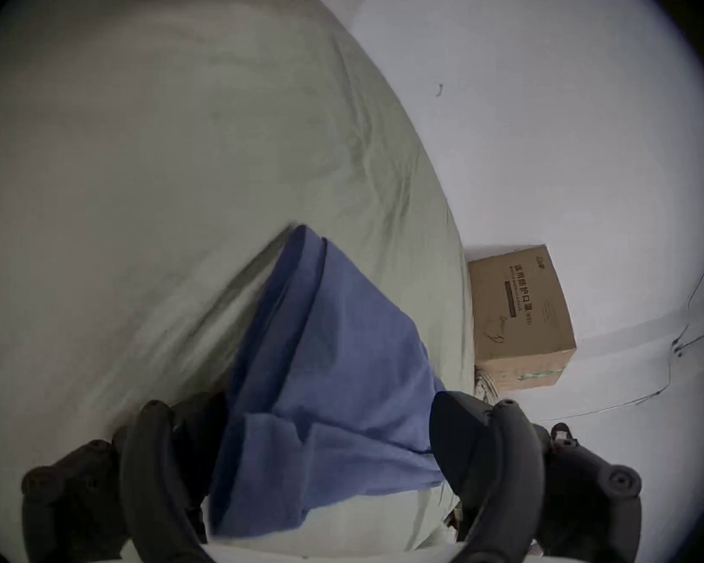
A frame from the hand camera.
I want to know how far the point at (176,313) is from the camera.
82 millimetres
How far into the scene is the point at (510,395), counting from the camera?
1246 millimetres
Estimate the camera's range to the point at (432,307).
401 millimetres
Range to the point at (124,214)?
67 millimetres
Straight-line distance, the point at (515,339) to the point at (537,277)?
369 millimetres
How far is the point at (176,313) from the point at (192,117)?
111 millimetres
